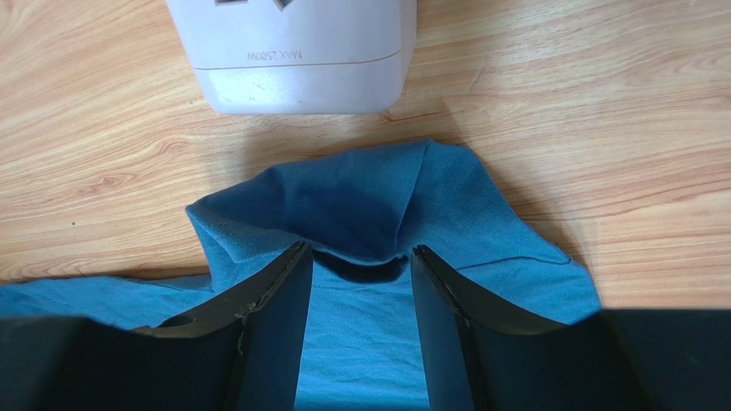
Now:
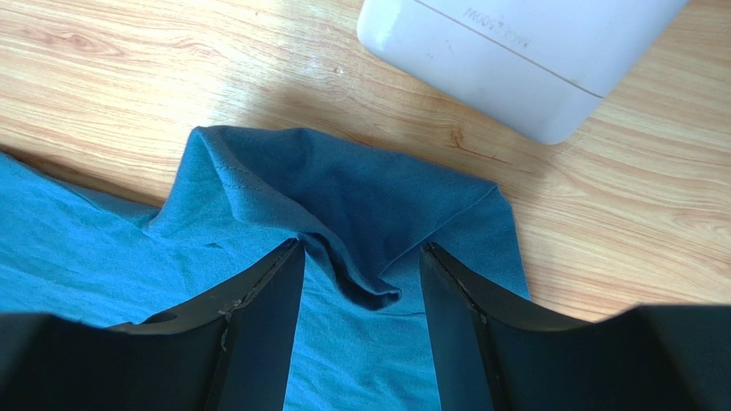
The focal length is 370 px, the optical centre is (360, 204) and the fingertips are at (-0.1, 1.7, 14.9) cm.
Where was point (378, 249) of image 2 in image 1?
[379, 236]
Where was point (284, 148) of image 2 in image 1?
[259, 190]
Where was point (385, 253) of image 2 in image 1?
[387, 237]
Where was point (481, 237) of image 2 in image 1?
[457, 186]
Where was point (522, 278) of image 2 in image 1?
[508, 208]
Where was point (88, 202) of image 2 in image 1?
[175, 289]
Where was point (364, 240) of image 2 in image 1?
[361, 233]
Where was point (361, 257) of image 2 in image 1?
[367, 248]
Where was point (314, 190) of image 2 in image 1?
[297, 211]
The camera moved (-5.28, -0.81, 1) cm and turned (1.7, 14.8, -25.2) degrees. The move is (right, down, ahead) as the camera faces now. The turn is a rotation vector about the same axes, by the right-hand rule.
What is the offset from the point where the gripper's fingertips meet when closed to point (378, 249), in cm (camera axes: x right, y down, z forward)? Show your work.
In image 1: (379, 236)
Lens distortion: small
Corrected for the turn = (379, 236) rotated by (-1.7, -14.8, 25.2) degrees = (267, 232)
Shift in x = 267 − 378 = -111 px
Pixels from centre = 267 − 360 = -93 px
Depth = (focal length × move right − pixels from centre × move ahead) / shift = (370 × (-5.28) − (-93) × 1) / (-111) = (-1953.6 − (-93)) / (-111) = -1860.6 / (-111) = 16.8 cm
Right of the camera = (x − centre x) × depth / focal length = (378 − 360) × 16.8 / 370 = 0.8 cm
Down from the camera = (y − centre y) × depth / focal length = (249 − 204) × 16.8 / 370 = 2.0 cm
From the fingertips = (right, down, depth) − fingertips = (0.8, 2.0, 16.8) − (-0.1, 1.7, 14.9) = (0.9, 0.3, 1.9) cm
Between the fingers? maybe
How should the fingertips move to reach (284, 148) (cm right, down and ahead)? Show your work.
In image 1: (259, 190)
Lens distortion: small
Corrected for the turn = (259, 190) rotated by (-1.7, -14.8, 25.2) degrees = (165, 131)
Shift in x = 165 − 284 = -119 px
Pixels from centre = 165 − 360 = -195 px
Depth = (focal length × move right − pixels from centre × move ahead) / shift = (370 × (-5.28) − (-195) × 1) / (-119) = (-1953.6 − (-195)) / (-119) = -1758.6 / (-119) = 14.8 cm
Right of the camera = (x − centre x) × depth / focal length = (284 − 360) × 14.8 / 370 = -3.0 cm
Down from the camera = (y − centre y) × depth / focal length = (148 − 204) × 14.8 / 370 = -2.2 cm
From the fingertips = (right, down, depth) − fingertips = (-3.0, -2.2, 14.8) − (-0.1, 1.7, 14.9) = (-2.9, -3.9, -0.1) cm
Between the fingers? no
